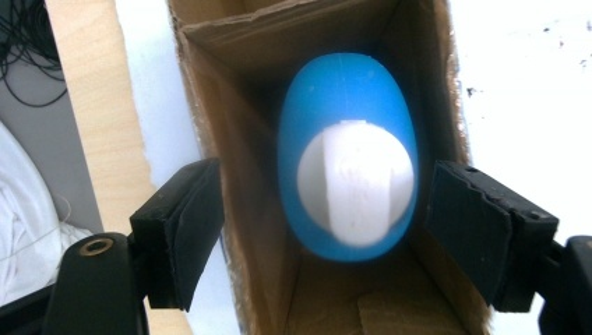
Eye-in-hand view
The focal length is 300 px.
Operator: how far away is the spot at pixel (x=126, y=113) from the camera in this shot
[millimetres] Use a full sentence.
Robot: The range from the camera to the spot at pixel (x=126, y=113) is 318 millimetres.
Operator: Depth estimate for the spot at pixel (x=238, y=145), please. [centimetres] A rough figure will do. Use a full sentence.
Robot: The spot at pixel (x=238, y=145) lies at roughly 15 centimetres from the camera.
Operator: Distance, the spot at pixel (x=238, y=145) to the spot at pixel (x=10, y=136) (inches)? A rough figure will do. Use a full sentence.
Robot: Taking depth into account, the spot at pixel (x=238, y=145) and the spot at pixel (x=10, y=136) are 53 inches apart.
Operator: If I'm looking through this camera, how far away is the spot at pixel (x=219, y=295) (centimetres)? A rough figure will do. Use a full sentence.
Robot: Seen from the camera, the spot at pixel (x=219, y=295) lies at a depth of 30 centimetres.
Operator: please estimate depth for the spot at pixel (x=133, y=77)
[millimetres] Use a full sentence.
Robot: From the lens, the spot at pixel (x=133, y=77) is about 305 millimetres away.
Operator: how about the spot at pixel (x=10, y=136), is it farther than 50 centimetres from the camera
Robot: Yes.
